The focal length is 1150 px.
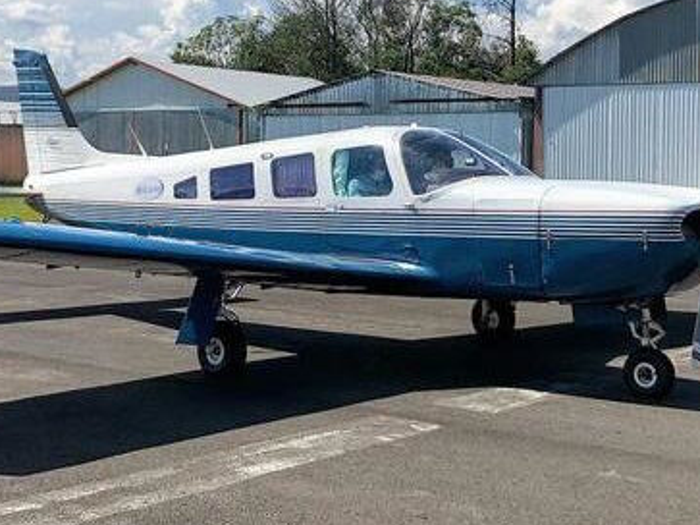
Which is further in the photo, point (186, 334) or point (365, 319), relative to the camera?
point (365, 319)

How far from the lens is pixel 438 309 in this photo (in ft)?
49.0

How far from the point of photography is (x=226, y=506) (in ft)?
20.6

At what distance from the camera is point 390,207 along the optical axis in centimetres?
1013

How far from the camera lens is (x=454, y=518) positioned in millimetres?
6159

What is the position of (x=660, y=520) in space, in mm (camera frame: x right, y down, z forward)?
(1604, 1327, 6180)

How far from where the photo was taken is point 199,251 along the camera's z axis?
29.1 ft

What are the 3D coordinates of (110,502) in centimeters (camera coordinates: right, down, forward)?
(-130, 130, 631)

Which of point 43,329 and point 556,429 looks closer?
point 556,429

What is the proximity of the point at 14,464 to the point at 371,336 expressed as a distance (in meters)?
6.01

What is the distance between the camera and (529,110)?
35631 millimetres

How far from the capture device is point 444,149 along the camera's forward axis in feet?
33.6

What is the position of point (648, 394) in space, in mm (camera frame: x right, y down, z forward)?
(2310, 1014, 9164)

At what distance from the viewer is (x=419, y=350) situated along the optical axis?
38.4 ft

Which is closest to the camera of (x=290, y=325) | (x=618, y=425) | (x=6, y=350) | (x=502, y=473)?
(x=502, y=473)

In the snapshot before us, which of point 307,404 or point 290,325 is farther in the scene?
point 290,325

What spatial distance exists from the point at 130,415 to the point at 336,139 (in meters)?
3.48

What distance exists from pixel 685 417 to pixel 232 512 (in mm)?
3920

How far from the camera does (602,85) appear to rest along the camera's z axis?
34.5 m

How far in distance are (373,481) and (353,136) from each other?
4.49m

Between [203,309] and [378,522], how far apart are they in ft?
13.0

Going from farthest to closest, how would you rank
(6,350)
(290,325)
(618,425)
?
(290,325) > (6,350) > (618,425)

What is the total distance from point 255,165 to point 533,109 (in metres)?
25.6
